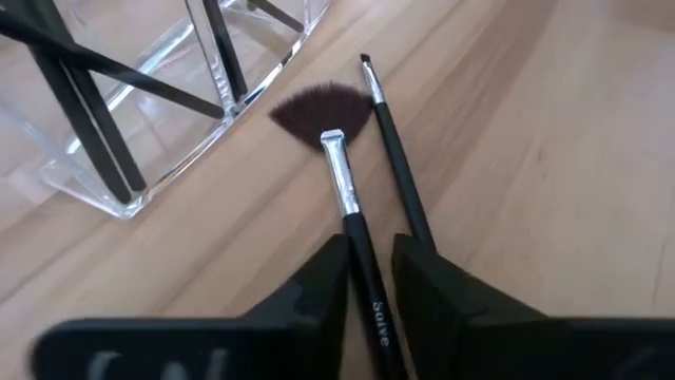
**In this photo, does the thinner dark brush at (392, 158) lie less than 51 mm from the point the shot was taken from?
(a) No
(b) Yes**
a

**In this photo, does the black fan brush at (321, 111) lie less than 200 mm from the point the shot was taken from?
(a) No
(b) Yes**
b

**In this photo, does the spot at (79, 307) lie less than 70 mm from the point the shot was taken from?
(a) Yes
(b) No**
b

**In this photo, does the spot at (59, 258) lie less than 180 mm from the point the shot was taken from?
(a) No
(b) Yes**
b

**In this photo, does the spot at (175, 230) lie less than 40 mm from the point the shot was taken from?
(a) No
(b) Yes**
a

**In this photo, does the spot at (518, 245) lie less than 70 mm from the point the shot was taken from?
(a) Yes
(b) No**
b

